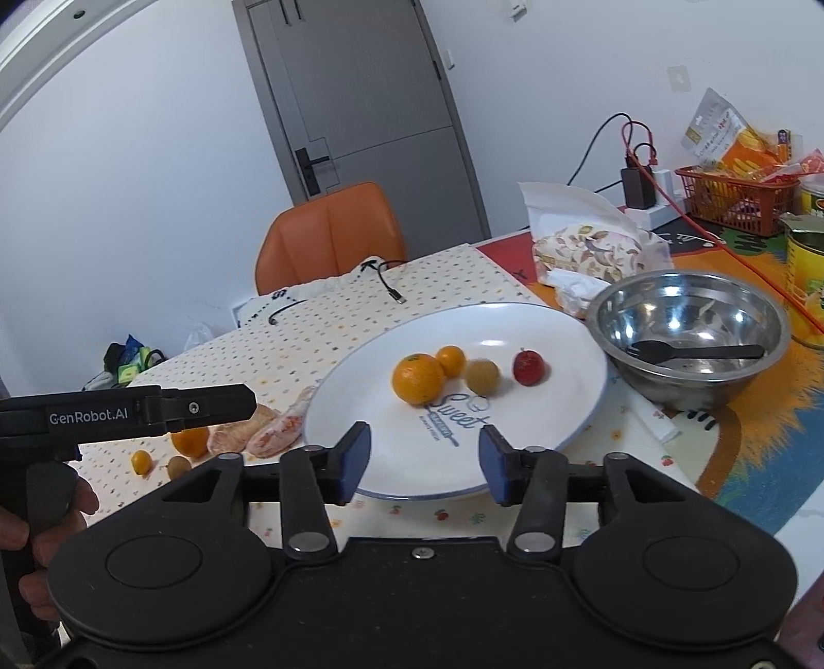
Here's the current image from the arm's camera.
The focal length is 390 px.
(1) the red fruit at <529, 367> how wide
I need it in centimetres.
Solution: Roughly 2.7 cm.
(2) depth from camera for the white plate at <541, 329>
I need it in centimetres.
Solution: Estimated at 28.7 cm.
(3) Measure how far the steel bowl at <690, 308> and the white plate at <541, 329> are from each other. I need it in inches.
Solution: Around 4.8 in.
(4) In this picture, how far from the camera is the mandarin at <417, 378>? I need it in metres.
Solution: That's 0.275 m.
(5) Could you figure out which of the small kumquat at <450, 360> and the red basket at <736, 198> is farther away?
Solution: The red basket is deeper.
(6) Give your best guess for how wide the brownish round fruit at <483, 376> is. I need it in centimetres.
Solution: Around 2.8 cm, I'd say.
